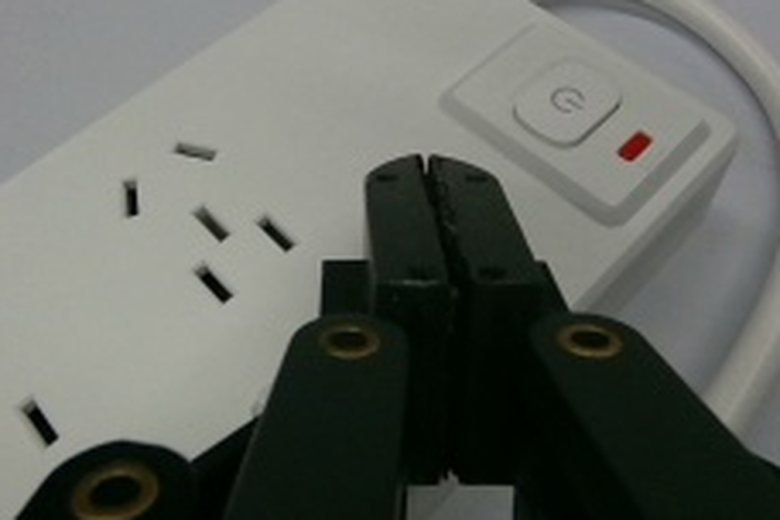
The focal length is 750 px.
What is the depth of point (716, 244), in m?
0.14
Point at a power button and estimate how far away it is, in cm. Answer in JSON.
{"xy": [566, 100], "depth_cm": 12.7}
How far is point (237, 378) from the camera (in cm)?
10.5
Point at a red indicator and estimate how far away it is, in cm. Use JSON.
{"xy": [638, 145], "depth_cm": 12.1}
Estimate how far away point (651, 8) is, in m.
0.17
